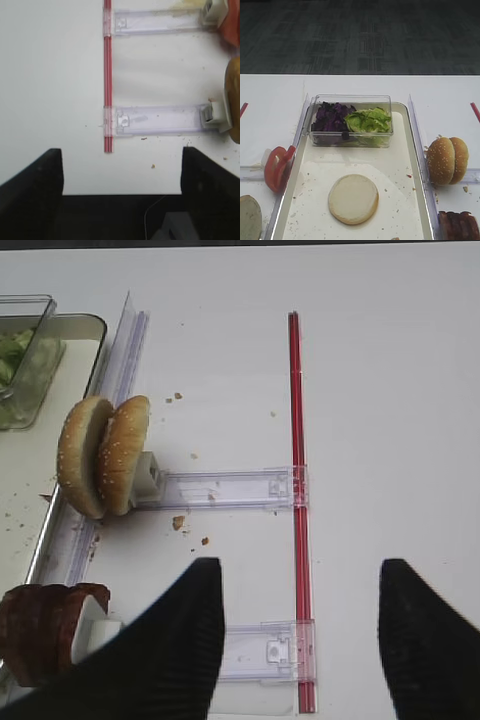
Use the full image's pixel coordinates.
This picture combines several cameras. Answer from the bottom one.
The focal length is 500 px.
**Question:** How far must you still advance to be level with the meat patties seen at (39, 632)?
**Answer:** approximately 117 millimeters

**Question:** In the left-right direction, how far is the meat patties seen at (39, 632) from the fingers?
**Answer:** 143 millimeters to the left

